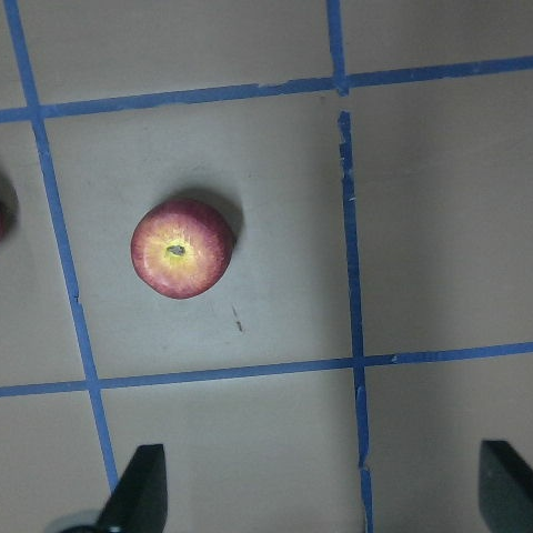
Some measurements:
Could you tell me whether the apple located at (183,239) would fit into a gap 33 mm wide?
no

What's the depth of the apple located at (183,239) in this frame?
About 14.5 in from the camera.

